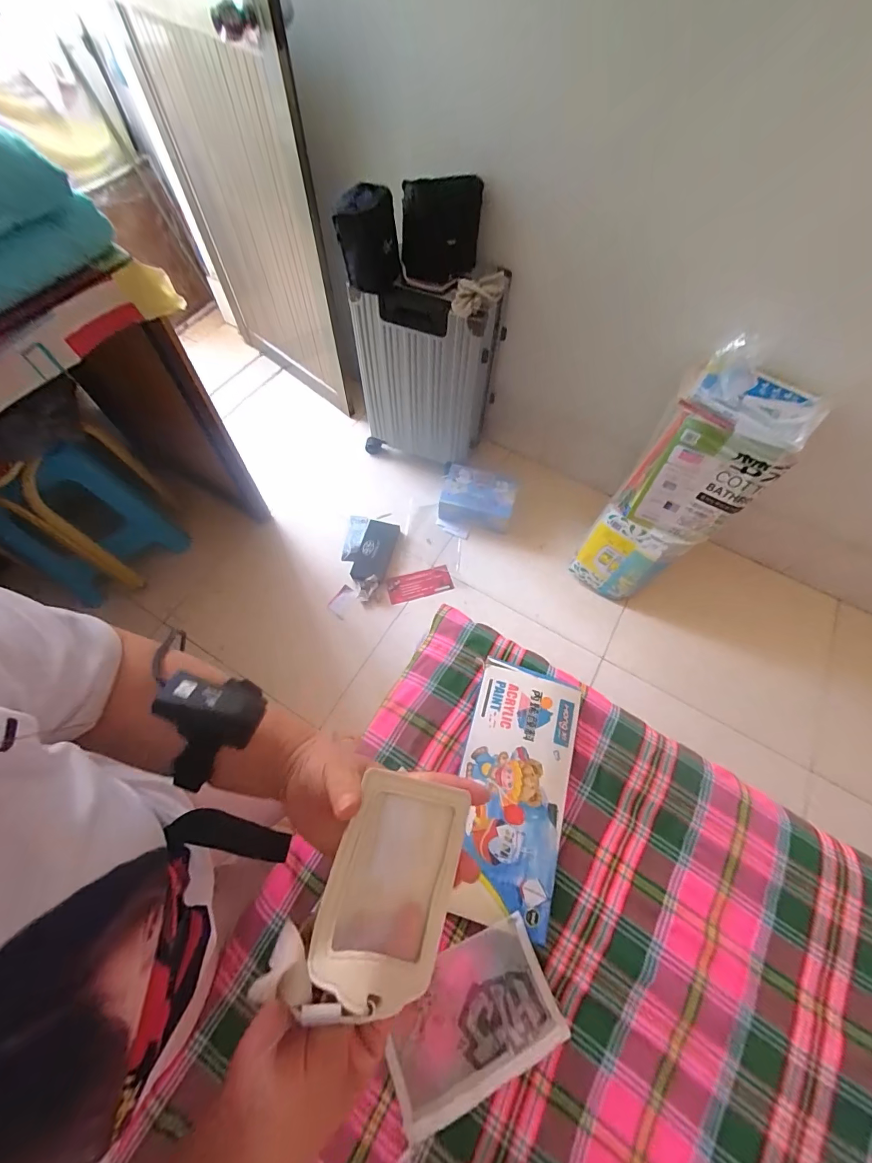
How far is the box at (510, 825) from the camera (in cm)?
55.1
